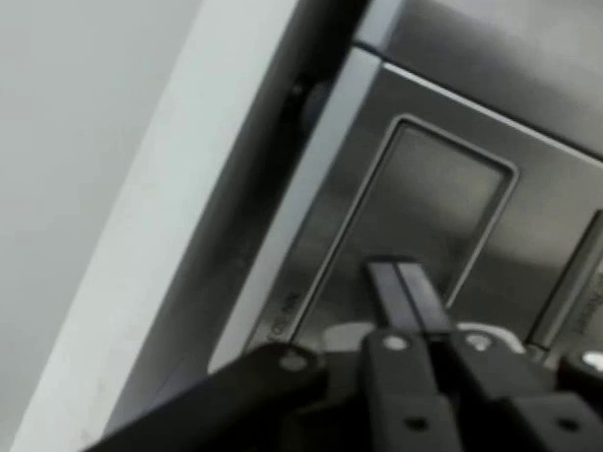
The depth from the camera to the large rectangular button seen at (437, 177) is 6.6 in.
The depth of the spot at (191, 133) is 6.2 in.
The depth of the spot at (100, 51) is 20.2 in.
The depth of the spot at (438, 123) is 6.6 in.
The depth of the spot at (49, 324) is 21.2 in.
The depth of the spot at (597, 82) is 6.5 in.
